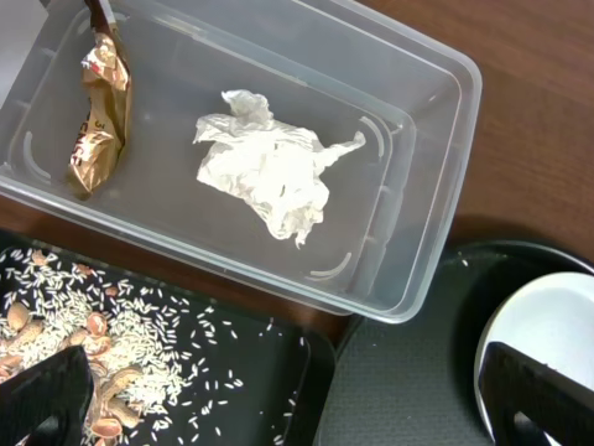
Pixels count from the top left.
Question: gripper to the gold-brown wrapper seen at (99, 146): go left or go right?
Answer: Left

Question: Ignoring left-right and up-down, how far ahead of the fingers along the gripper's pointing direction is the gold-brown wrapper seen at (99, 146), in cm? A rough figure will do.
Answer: 21cm

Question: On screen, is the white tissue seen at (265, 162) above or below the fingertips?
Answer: Above

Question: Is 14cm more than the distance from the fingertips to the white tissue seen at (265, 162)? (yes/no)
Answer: No

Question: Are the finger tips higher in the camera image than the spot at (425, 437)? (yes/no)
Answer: Yes

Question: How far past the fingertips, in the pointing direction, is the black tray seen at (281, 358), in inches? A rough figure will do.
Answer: 7in

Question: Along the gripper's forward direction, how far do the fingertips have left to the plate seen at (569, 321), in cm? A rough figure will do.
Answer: 22cm

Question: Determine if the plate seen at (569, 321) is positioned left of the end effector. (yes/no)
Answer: No

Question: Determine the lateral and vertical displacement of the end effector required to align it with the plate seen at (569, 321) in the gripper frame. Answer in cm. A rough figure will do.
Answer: 26cm right / 17cm down

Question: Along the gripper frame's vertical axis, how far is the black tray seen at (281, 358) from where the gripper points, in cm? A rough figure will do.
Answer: 17cm down

